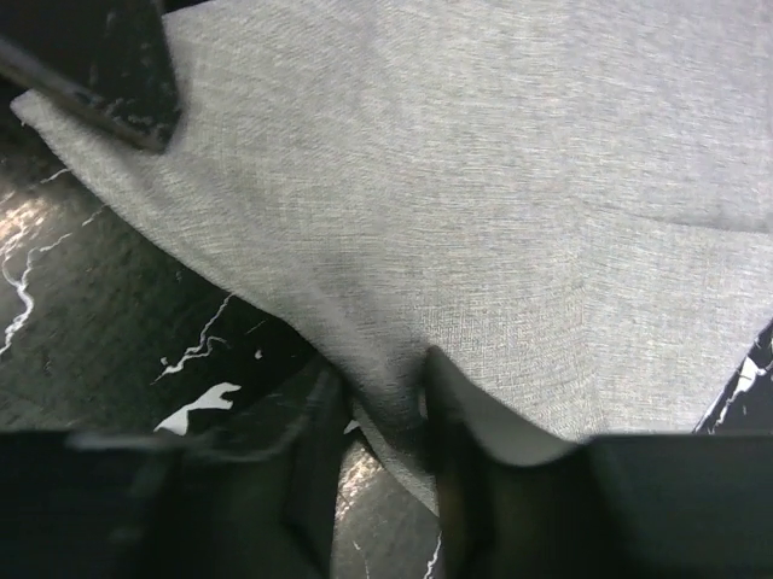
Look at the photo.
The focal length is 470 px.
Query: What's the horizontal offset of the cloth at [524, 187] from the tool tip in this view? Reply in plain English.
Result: Taken left-right from the claw, the cloth at [524, 187] is located 5.0 cm to the right.
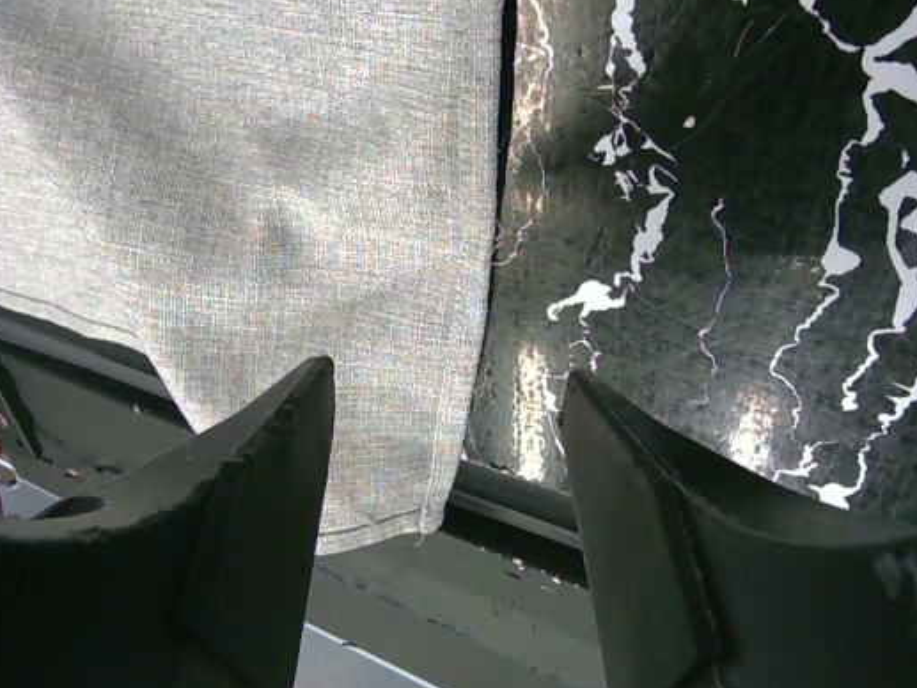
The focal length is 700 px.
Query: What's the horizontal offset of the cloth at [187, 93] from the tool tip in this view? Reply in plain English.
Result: Taken left-right from the claw, the cloth is located 7.4 cm to the left.
